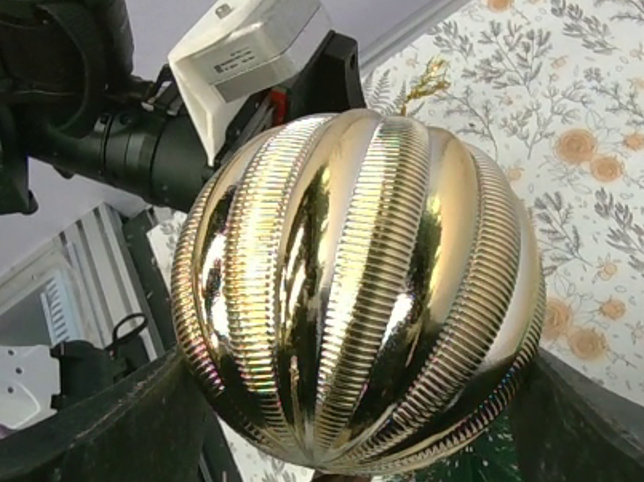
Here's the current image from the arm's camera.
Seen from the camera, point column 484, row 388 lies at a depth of 11 cm.
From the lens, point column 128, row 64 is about 29 cm away.
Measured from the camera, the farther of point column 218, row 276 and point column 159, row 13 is point column 159, row 13.
